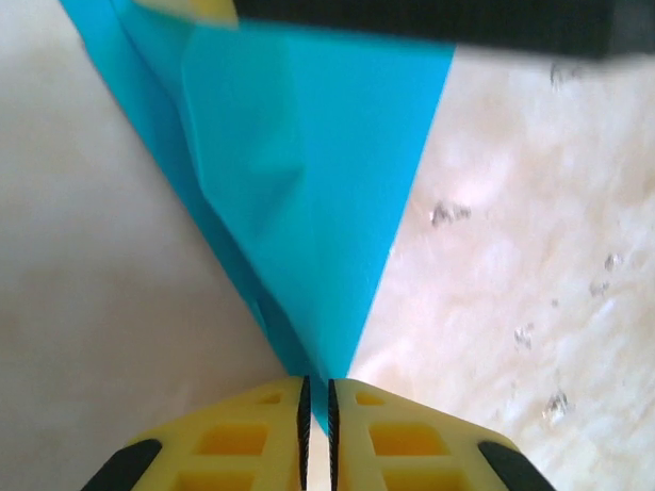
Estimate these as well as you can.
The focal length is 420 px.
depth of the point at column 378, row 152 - 9.6cm.
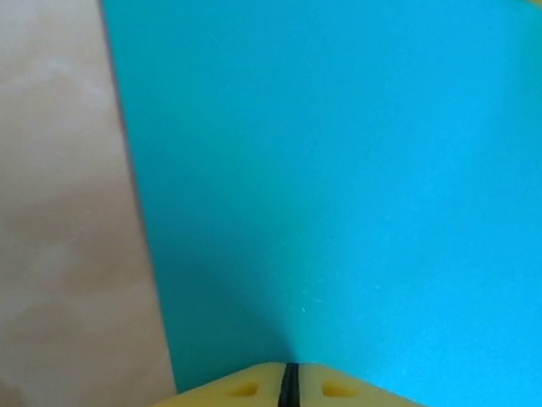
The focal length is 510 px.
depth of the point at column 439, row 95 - 9.7cm.
